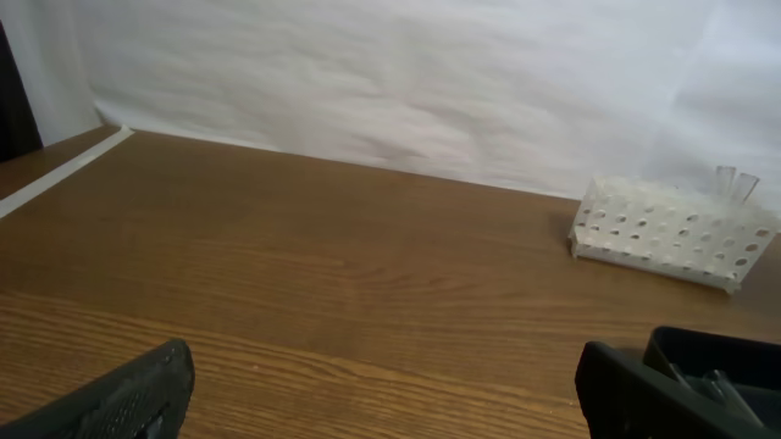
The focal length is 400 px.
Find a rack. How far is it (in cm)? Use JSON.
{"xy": [669, 232], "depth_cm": 42.8}
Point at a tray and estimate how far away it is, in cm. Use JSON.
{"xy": [726, 360], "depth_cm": 31.8}
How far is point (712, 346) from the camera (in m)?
0.315
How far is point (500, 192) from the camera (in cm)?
60.4
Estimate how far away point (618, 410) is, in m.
0.079
